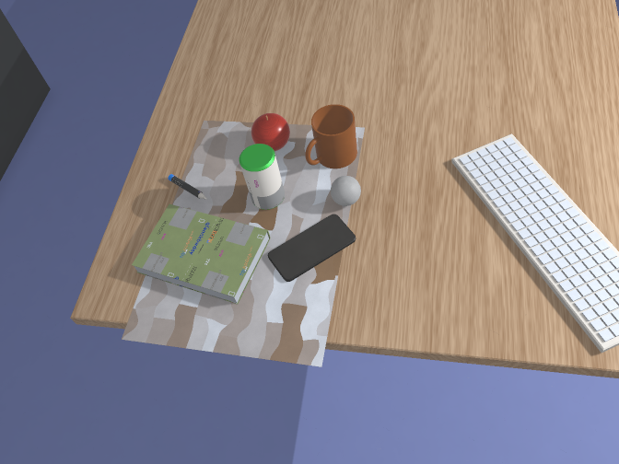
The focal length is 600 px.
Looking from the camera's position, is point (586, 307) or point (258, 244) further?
point (258, 244)

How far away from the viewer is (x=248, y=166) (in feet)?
3.498

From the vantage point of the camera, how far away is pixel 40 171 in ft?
7.441

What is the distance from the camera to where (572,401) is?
5.144 ft

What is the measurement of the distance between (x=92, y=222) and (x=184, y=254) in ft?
3.746

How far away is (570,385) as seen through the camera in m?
1.592

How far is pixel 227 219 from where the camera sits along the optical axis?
3.692ft

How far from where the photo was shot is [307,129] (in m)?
1.268

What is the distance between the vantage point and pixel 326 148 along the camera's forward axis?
1.153 m

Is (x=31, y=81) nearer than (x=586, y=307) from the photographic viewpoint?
No

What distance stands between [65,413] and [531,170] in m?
1.405

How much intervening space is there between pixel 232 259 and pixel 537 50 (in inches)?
31.75

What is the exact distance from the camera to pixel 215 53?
4.745 feet

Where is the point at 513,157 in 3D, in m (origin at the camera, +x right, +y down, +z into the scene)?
(0.381, -0.139, 1.139)

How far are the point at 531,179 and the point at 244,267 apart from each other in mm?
543

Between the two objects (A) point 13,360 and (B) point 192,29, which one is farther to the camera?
(A) point 13,360

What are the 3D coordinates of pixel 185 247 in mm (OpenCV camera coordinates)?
(-228, 28, 1100)
